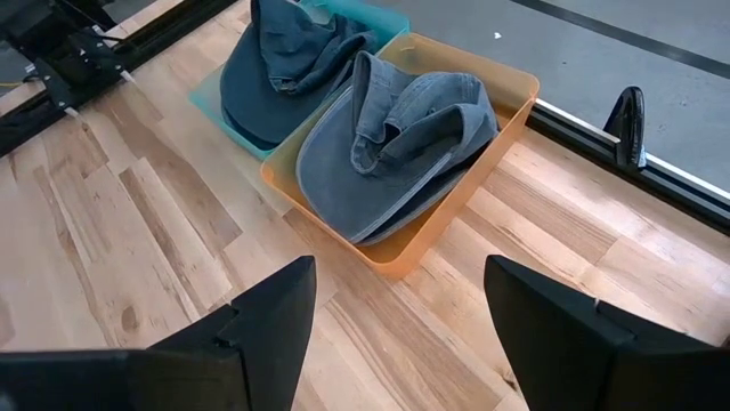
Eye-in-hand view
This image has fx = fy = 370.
Q: How far is the spot at pixel (249, 268) from where the picture was taken (meters)? Leave out the unit.
A: 0.407
Q: I want to know how far the spot at pixel (501, 275) is from the camera. In meters, please. Leave out the unit.
A: 0.094
Q: Is the spot at pixel (120, 94) less than 0.28 m away from where the picture was taken?
A: No.
Q: need distance the spot at pixel (202, 226) to the spot at pixel (298, 95)
In meters, please. Leave out the unit.
A: 0.202
Q: Is the spot at pixel (484, 34) at a shallower depth than the spot at pixel (298, 95)?
A: No.
Q: Say the depth of the spot at pixel (448, 368). In meters, please. Leave out the unit.
A: 0.319
Q: Depth to the spot at pixel (202, 226), please. In meters, please. Leave out the unit.
A: 0.449
